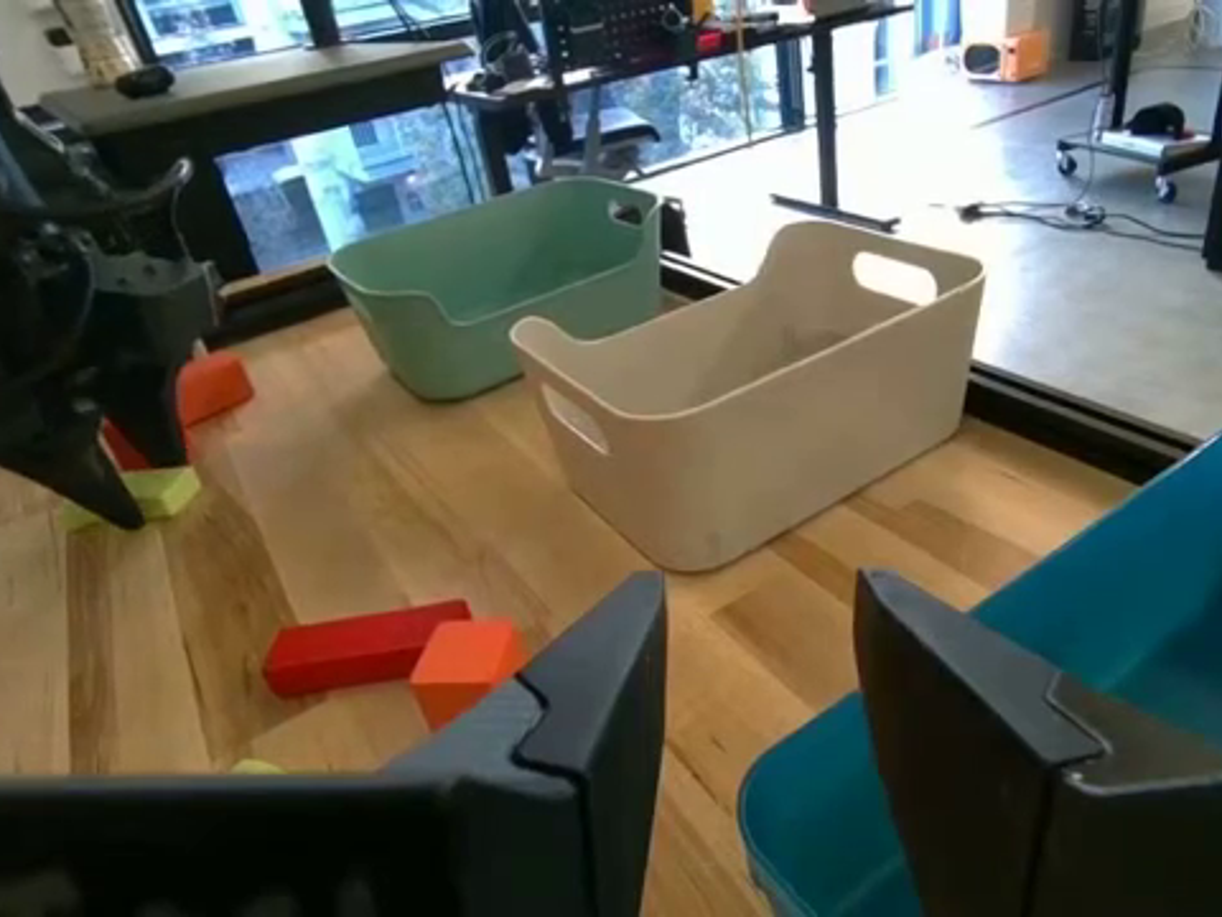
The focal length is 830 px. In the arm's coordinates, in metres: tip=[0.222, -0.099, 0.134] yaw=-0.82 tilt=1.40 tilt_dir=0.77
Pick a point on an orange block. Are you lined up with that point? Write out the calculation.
Orange block: at (474, 658)
Spot straight below the gripper: below the picture
Error right in the picture ≈ -0.101 m
Error up in the picture ≈ 0.123 m
Picture right, in the arm's axes = (cos(yaw), sin(yaw)) = (cos(-0.82), sin(-0.82)) = (0.682, -0.731)
Picture up, in the arm's axes = (-sin(yaw), cos(yaw)) = (0.731, 0.682)
Move = error right * picture right + error up * picture up = -0.101 * (0.682, -0.731) + 0.123 * (0.731, 0.682) = (0.021, 0.158) m
New position = tip + move = (0.222, -0.099) + (0.021, 0.158) = (0.243, 0.059) m
Length of the move = sqrt(0.021^2 + 0.158^2) = 0.159 m
Lined up (within 0.02 m)? 0.159 >= 0.02, so no
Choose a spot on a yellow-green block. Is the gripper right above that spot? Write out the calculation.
Yellow-green block: at (161, 487)
Spot straight below the gripper: below the picture
Error right in the picture ≈ -0.312 m
Error up in the picture ≈ 0.284 m
Picture right, in the arm's axes = (cos(yaw), sin(yaw)) = (cos(-0.82), sin(-0.82)) = (0.682, -0.731)
Picture up, in the arm's axes = (-sin(yaw), cos(yaw)) = (0.731, 0.682)
Move = error right * picture right + error up * picture up = -0.312 * (0.682, -0.731) + 0.284 * (0.731, 0.682) = (-0.005, 0.422) m
New position = tip + move = (0.222, -0.099) + (-0.005, 0.422) = (0.217, 0.323) m
Length of the move = sqrt((-0.005)^2 + 0.422^2) = 0.422 m
Lined up (within 0.02 m)? 0.422 >= 0.02, so no
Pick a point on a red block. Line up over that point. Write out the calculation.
Red block: at (355, 650)
Spot straight below the gripper: below the picture
Error right in the picture ≈ -0.160 m
Error up in the picture ≈ 0.152 m
Picture right, in the arm's axes = (cos(yaw), sin(yaw)) = (cos(-0.82), sin(-0.82)) = (0.682, -0.731)
Picture up, in the arm's axes = (-sin(yaw), cos(yaw)) = (0.731, 0.682)
Move = error right * picture right + error up * picture up = -0.160 * (0.682, -0.731) + 0.152 * (0.731, 0.682) = (0.002, 0.221) m
New position = tip + move = (0.222, -0.099) + (0.002, 0.221) = (0.224, 0.122) m
Length of the move = sqrt(0.002^2 + 0.221^2) = 0.221 m
Lined up before the move (within 0.02 m)? 0.221 >= 0.02, so no
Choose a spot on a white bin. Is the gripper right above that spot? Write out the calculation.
White bin: at (734, 411)
Spot straight below the gripper: below the picture
Error right in the picture ≈ -0.004 m
Error up in the picture ≈ 0.190 m
Picture right, in the arm's axes = (cos(yaw), sin(yaw)) = (cos(-0.82), sin(-0.82)) = (0.682, -0.731)
Picture up, in the arm's axes = (-sin(yaw), cos(yaw)) = (0.731, 0.682)
Move = error right * picture right + error up * picture up = -0.004 * (0.682, -0.731) + 0.190 * (0.731, 0.682) = (0.136, 0.133) m
New position = tip + move = (0.222, -0.099) + (0.136, 0.133) = (0.358, 0.034) m
Length of the move = sqrt(0.136^2 + 0.133^2) = 0.190 m
Lined up (within 0.02 m)? 0.190 >= 0.02, so no
